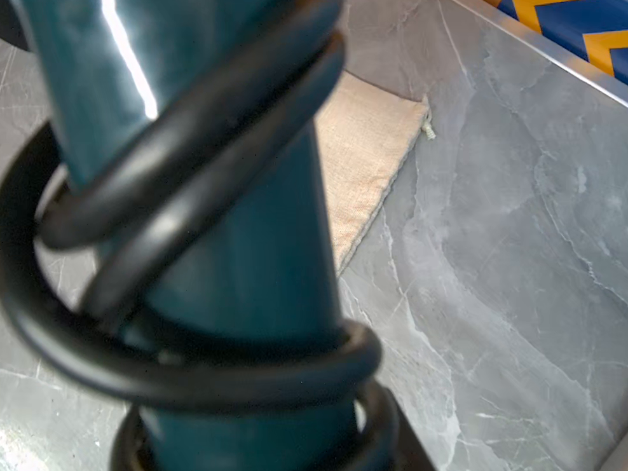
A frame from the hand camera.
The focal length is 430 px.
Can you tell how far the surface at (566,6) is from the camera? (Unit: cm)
About 42.9 cm
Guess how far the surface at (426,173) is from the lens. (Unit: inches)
About 15.3 in
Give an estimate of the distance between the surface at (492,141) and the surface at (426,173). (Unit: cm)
About 7.3 cm
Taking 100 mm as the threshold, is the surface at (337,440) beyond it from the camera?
Nope
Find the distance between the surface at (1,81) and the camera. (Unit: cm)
About 37.6 cm
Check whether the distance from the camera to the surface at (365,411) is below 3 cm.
Nope
